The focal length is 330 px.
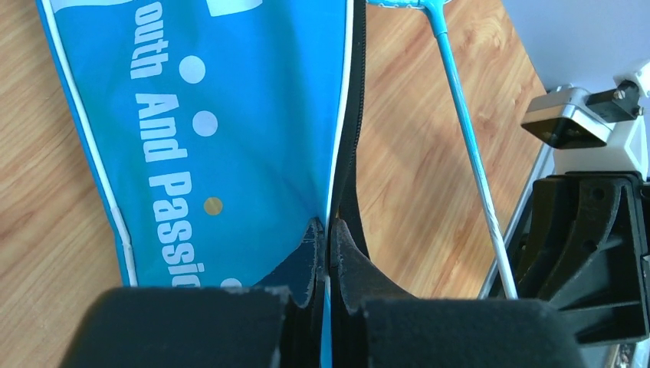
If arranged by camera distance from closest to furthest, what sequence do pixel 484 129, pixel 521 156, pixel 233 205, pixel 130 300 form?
pixel 130 300, pixel 233 205, pixel 484 129, pixel 521 156

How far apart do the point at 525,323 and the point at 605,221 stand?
217 millimetres

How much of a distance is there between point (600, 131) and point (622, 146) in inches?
0.61

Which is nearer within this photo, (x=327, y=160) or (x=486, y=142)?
(x=327, y=160)

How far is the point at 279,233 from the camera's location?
6.08 inches

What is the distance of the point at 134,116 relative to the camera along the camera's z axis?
16.7 cm

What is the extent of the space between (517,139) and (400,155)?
22.2 cm

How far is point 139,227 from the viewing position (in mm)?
175

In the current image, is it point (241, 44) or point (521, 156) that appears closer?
point (241, 44)

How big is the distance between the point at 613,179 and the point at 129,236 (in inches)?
11.11

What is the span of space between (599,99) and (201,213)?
0.244 metres

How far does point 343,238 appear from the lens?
117mm

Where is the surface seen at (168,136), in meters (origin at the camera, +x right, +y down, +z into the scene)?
(-0.081, -0.025, 0.164)

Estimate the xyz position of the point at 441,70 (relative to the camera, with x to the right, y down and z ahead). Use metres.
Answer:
(0.122, -0.129, 0.362)

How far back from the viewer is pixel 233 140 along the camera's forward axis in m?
0.156

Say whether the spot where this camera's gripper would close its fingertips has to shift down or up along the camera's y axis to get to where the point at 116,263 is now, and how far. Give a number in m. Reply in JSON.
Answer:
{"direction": "down", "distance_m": 0.027}

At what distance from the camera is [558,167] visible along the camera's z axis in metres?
0.247

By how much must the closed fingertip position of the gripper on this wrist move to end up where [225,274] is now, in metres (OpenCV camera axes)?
(-0.052, 0.027, 0.017)

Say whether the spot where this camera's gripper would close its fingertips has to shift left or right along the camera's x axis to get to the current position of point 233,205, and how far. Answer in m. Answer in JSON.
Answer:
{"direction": "left", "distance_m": 0.046}

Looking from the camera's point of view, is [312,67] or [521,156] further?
[521,156]

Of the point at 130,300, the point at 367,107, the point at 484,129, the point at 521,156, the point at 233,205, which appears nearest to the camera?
the point at 130,300

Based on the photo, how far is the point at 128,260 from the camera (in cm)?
17.9

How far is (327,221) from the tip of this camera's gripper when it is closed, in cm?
1.8

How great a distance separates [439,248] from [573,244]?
0.491ft

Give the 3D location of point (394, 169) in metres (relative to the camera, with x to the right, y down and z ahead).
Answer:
(0.060, -0.017, 0.316)

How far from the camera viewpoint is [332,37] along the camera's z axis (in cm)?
13.7

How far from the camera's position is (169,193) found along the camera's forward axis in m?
0.167
